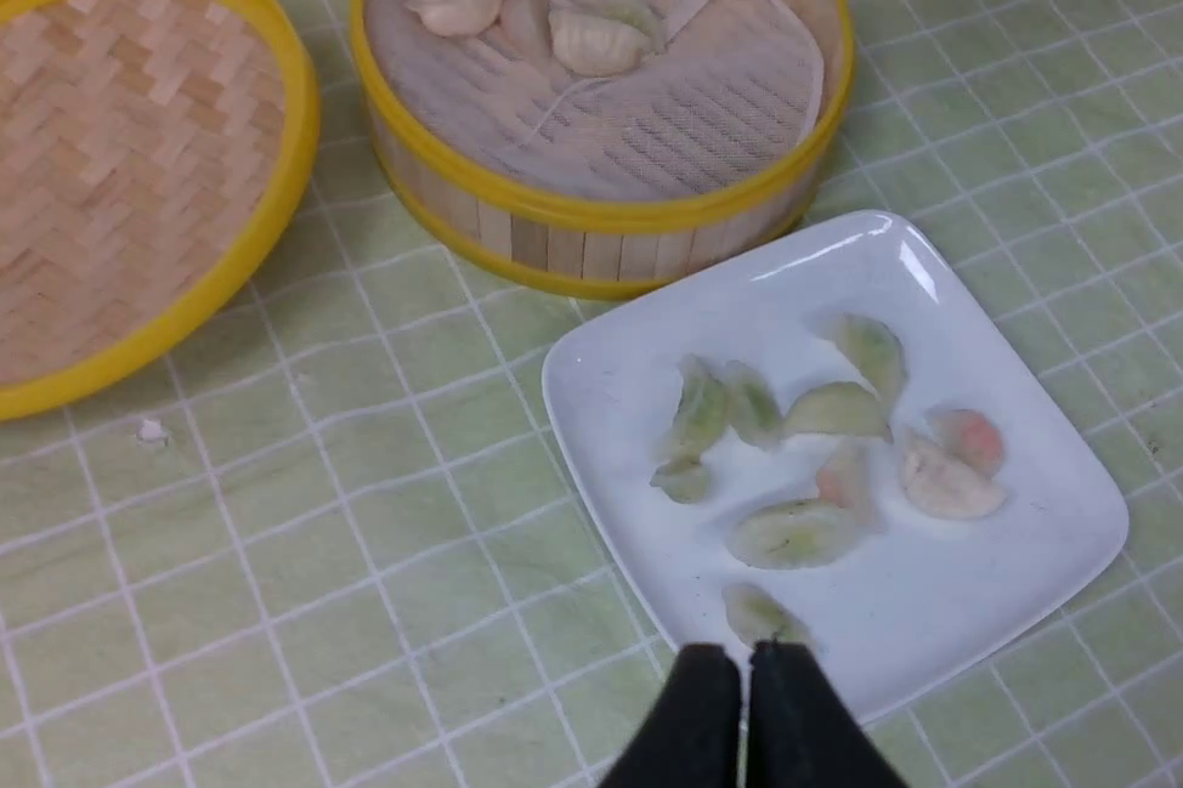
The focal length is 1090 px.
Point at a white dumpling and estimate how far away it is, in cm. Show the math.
Location: (797, 536)
Opposite edges: (726, 542), (859, 528)
Apparent size = sqrt((859 - 726)^2 + (542 - 528)^2) = 134 px
Physical size ≈ 6.5 cm
Depth = focal length * physical size / apparent size = 1090 * 6.5 / 134 = 52.9 cm
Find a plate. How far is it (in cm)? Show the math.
Location: (943, 587)
Opposite edges: (701, 272), (961, 670)
Apparent size = sqrt((961 - 701)^2 + (670 - 272)^2) = 475 px
Physical size ≈ 23.5 cm
Depth = focal length * physical size / apparent size = 1090 * 23.5 / 475 = 53.9 cm
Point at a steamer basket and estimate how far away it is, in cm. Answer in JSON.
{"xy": [576, 247], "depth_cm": 53.5}
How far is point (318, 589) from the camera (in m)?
0.486
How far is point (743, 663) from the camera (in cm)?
47.3
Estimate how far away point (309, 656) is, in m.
0.473
